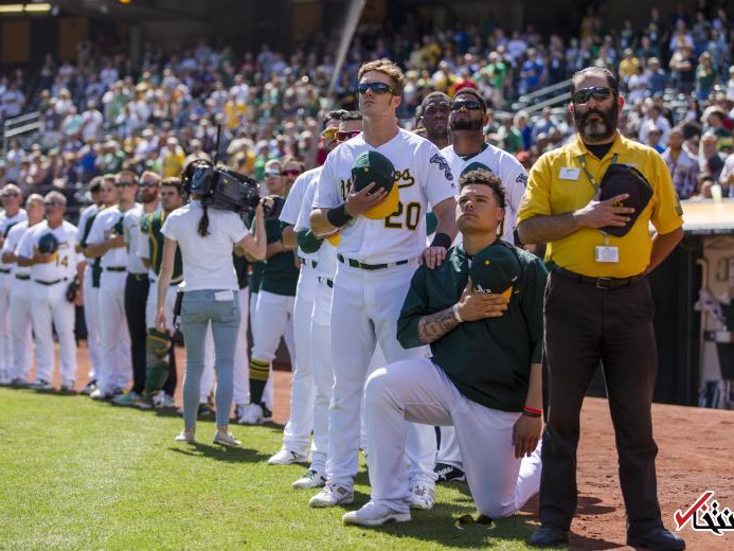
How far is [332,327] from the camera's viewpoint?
6459mm

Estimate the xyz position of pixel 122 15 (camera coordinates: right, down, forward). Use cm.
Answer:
(-772, -820, 3671)

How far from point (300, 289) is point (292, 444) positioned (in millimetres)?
1087

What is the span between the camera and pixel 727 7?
25.0 m

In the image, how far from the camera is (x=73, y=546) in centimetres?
532

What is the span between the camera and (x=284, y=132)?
23.1m

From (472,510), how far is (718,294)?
8086 millimetres

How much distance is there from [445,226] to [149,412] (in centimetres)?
586

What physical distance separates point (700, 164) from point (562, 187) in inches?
390

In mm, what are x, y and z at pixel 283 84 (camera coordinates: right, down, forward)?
(-1984, -4533, 27639)

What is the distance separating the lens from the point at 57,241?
44.4 feet

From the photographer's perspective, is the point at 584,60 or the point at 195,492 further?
the point at 584,60

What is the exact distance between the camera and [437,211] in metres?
6.34

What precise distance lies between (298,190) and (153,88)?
23174 mm

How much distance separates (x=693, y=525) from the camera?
5914 mm

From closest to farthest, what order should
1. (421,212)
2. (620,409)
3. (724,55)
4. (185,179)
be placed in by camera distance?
(620,409), (421,212), (185,179), (724,55)

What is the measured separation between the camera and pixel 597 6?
1194 inches

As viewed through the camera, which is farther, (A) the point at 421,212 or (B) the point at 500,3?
(B) the point at 500,3

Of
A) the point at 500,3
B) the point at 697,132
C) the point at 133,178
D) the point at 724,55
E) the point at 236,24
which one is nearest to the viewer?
the point at 133,178

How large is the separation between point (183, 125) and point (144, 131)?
2.25 metres

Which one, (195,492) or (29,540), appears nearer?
(29,540)

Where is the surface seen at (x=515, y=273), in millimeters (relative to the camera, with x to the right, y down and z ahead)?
(729, -8, 5742)

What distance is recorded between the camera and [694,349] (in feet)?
45.2
